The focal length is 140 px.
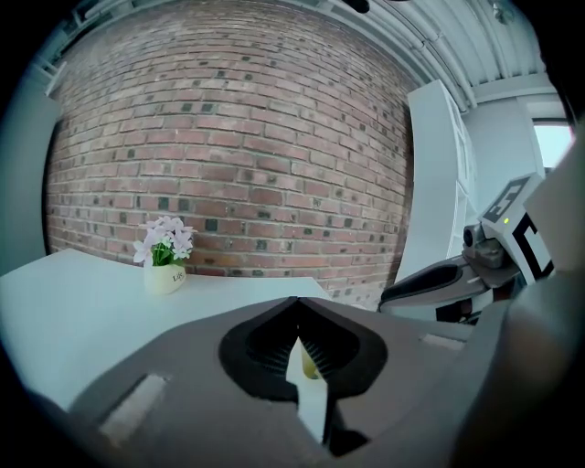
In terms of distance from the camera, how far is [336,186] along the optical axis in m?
0.528

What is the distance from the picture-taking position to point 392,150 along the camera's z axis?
596 millimetres

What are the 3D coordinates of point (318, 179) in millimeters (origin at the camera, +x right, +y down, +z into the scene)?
(92, -194, 498)

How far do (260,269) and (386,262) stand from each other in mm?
699

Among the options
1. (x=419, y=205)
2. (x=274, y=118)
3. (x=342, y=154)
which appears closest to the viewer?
(x=274, y=118)

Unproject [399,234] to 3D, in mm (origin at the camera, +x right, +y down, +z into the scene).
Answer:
(636, 22, 712)

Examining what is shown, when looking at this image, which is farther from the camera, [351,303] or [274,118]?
[351,303]

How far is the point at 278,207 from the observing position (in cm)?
47.1

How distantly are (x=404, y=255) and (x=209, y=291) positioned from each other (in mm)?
904

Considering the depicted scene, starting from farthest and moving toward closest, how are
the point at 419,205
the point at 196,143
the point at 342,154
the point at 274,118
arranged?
the point at 419,205 → the point at 342,154 → the point at 274,118 → the point at 196,143

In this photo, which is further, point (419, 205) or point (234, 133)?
point (419, 205)

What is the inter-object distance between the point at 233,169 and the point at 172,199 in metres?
0.227

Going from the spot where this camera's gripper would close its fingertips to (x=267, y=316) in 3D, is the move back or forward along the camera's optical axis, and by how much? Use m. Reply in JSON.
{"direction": "back", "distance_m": 0.042}

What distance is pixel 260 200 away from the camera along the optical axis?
44.8cm

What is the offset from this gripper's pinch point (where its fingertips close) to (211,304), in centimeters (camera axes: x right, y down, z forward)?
(-21.1, 12.9, 17.5)

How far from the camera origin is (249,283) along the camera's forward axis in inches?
16.31

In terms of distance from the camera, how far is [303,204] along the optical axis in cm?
49.7

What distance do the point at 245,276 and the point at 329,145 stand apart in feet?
1.957

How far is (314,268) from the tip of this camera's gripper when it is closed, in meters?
0.469

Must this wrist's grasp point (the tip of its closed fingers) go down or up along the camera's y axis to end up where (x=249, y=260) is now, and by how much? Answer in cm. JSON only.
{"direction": "down", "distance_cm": 5.1}

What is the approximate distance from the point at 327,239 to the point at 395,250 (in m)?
0.510

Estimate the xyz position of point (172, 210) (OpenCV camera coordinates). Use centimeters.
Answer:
(-39.8, -6.6, 36.2)

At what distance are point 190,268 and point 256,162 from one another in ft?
1.416

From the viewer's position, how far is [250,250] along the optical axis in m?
0.467

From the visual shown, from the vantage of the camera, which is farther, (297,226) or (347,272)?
(347,272)

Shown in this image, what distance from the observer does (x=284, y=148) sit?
0.440m

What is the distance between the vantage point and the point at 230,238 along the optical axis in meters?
0.439
